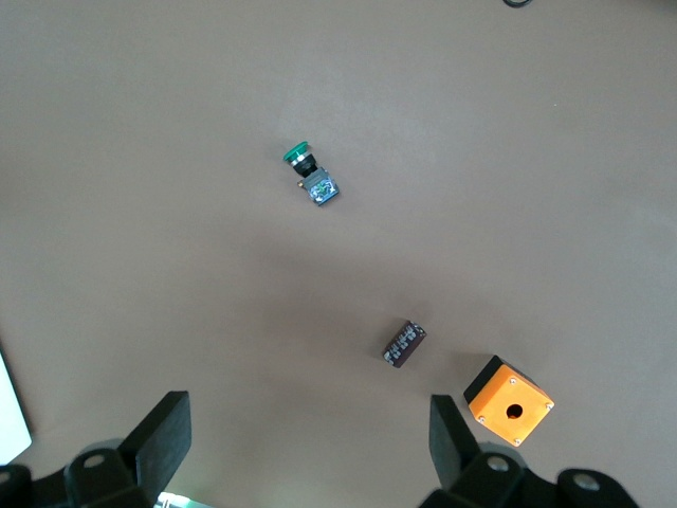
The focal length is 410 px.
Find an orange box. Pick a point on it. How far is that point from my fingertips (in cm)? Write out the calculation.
Where the fingertips would meet: at (314, 404), depth ~ 16.4 cm
Orange box: at (506, 401), depth ~ 52.9 cm
Forward = object depth - fingertip depth = 52.9 - 16.4 = 36.5 cm
Right of the fingertips ~ 22.5 cm
Down from the fingertips ~ 13.0 cm
Total distance = sqrt(forward**2 + right**2 + down**2) = sqrt(36.5**2 + 22.5**2 + 13.0**2) = 44.8 cm
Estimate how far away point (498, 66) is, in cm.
51.1
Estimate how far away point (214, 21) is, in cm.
51.1
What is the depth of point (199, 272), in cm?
57.0
